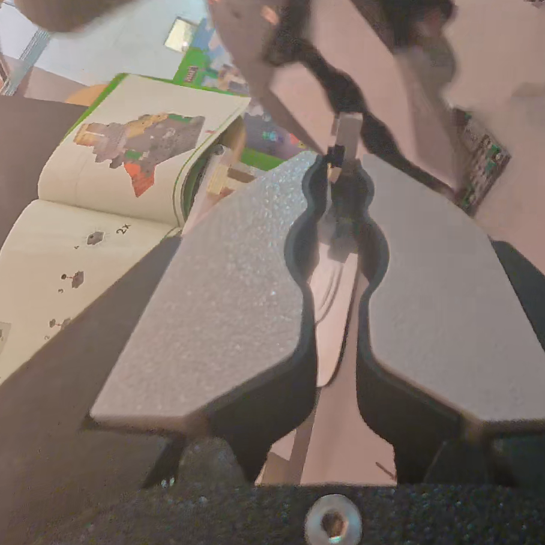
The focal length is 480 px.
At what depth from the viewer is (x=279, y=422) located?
0.253ft

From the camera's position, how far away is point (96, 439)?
6.9 cm

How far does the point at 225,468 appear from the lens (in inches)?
2.48

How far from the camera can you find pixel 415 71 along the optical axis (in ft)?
0.52

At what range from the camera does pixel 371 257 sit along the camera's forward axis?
0.09m

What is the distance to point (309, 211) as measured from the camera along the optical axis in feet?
0.33

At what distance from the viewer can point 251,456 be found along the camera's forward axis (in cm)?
7.9

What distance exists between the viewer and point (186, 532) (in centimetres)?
5.5
